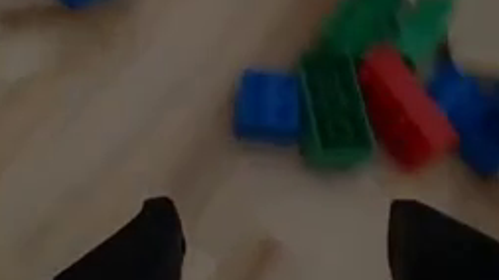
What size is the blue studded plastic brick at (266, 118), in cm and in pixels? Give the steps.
Physical size ≈ 3.8 cm
Edges: (264, 143), (272, 72)
Size in pixels = √((272 − 264)² + (143 − 72)²) = 71 px
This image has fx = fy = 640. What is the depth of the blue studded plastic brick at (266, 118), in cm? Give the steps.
Depth = focal length × physical size / size in pixels = 640 × 3.8 / 71 = 34.3 cm
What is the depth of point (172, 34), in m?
0.37
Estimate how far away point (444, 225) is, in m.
0.09
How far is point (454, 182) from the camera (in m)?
0.36
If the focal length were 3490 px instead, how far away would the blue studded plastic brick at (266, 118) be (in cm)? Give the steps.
Depth = focal length × physical size / size in pixels = 3490 × 3.8 / 71 = 186.8 cm
